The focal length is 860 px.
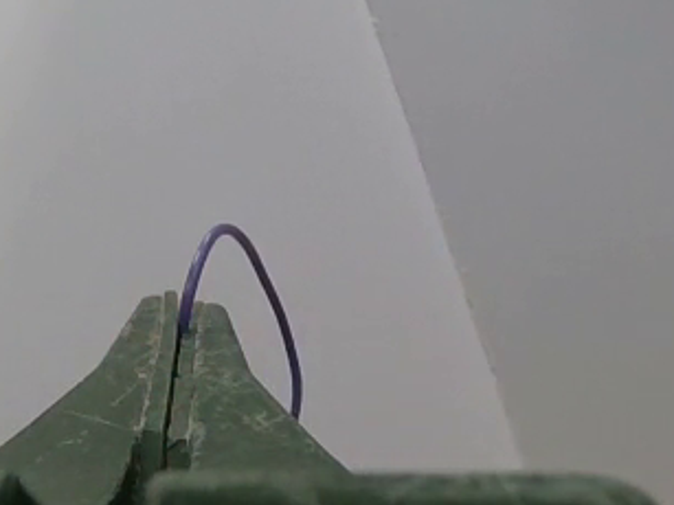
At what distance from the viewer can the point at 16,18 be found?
0.42 m

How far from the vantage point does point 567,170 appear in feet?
1.77

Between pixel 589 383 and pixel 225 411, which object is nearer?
pixel 225 411

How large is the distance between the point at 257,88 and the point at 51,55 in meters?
0.13

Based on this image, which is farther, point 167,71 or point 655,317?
point 655,317

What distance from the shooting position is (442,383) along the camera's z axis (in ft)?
1.87

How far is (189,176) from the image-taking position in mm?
465

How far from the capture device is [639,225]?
1.712 feet

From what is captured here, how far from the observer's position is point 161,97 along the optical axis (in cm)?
46.4

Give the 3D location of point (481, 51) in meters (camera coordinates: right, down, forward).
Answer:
(0.088, -0.125, 0.545)

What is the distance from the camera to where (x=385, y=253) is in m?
0.55

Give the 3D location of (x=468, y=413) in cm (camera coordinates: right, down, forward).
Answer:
(8.4, 10.5, 58.1)

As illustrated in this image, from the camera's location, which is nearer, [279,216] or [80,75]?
[80,75]

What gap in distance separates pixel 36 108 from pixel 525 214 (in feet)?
1.02

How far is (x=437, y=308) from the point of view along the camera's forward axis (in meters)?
0.58

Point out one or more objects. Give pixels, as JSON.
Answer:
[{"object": "thin blue-purple cable", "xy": [264, 279]}]

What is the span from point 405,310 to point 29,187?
25.3 centimetres

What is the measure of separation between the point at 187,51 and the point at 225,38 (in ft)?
0.10
